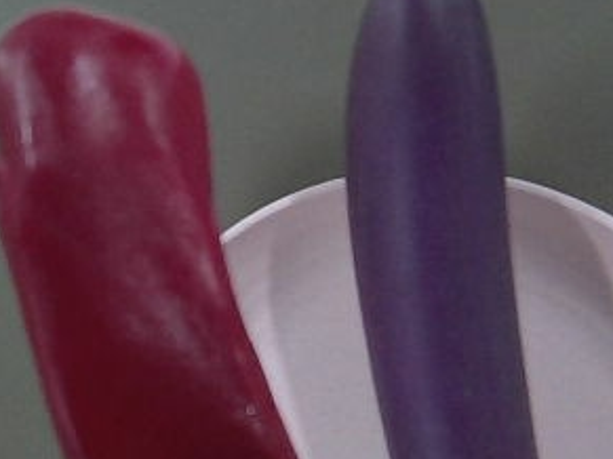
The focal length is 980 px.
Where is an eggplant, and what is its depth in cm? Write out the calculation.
Position in the image: (426, 182)
Endpoints: (374, 378), (520, 358)
Span in pixels = √((520 − 374)² + (378 − 358)²) = 147 px
True span ≈ 4.1 cm
Depth = focal length × true span / span in pixels = 980 × 4.1 / 147 = 27.3 cm
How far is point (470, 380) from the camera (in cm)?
26.7
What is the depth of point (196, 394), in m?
0.150
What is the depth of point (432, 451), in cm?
27.0
